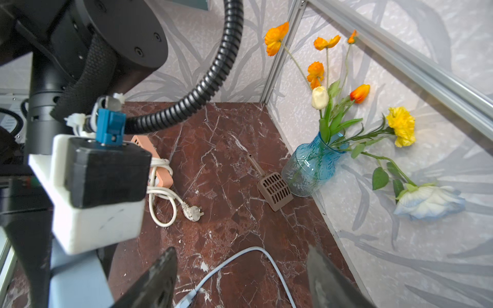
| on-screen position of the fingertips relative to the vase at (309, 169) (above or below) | below |
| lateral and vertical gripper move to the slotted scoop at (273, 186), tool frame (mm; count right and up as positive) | (95, -230) |
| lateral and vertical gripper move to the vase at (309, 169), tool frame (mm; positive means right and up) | (186, -160) |
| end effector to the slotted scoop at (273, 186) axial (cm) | 37.2 |
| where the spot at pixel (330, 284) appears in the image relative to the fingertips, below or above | below |
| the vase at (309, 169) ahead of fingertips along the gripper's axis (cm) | 35.3 |
